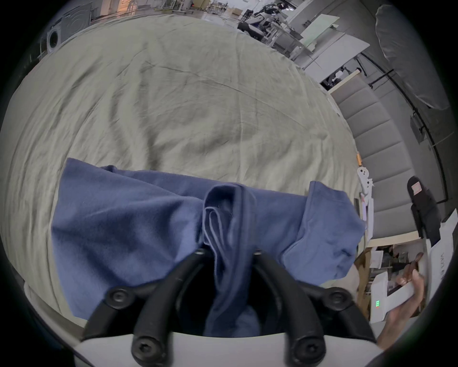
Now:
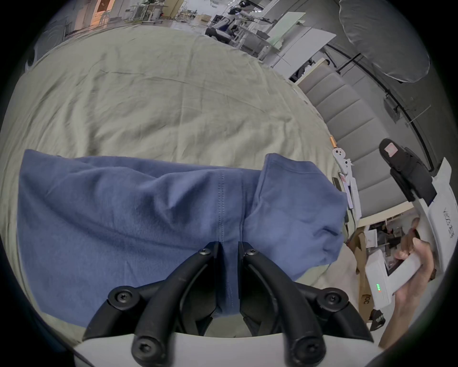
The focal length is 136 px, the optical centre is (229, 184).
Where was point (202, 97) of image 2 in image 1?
[257, 110]
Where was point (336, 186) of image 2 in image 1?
[356, 207]
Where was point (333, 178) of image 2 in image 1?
[355, 199]
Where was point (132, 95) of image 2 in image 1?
[189, 99]
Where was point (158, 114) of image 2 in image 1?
[220, 128]
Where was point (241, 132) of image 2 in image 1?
[290, 154]
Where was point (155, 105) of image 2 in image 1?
[215, 116]
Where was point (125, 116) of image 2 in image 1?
[186, 125]
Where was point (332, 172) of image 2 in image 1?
[354, 193]
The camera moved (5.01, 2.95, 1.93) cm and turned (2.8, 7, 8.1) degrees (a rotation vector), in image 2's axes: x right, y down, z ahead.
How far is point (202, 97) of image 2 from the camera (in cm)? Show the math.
Match in image 1: (257, 110)
Lens distortion: too large to triangulate
Depth by eye ≈ 20.0 cm
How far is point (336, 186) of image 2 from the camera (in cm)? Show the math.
Match in image 1: (356, 207)
Lens distortion: too large to triangulate
Depth by eye ≈ 36.3 cm
